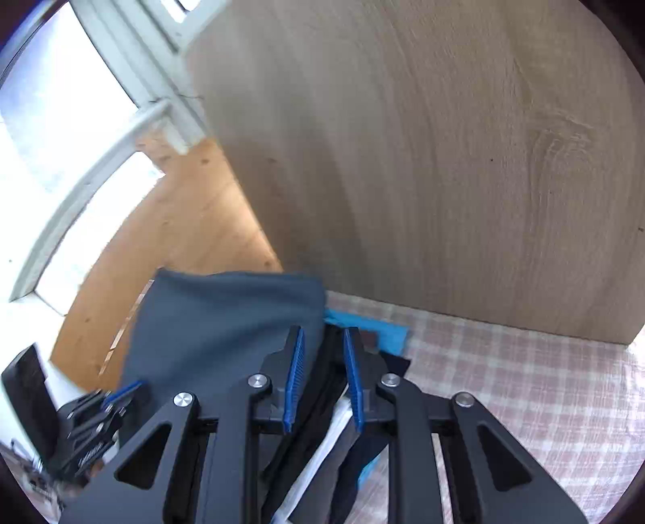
lens-to-spot at pixel (394, 193) distance:
0.196 meters
nearest pick (the spot at pixel (228, 73), the spot at pixel (239, 144)):
the spot at pixel (228, 73)
viewer distance to the spot at pixel (327, 205):
0.250 meters
lens-to-spot at pixel (282, 144) distance:
0.222 meters
line length the spot at pixel (457, 404) to the spot at pixel (282, 144):
0.245 meters
more distant of the spot at pixel (457, 404) / the spot at pixel (452, 219):
the spot at pixel (452, 219)
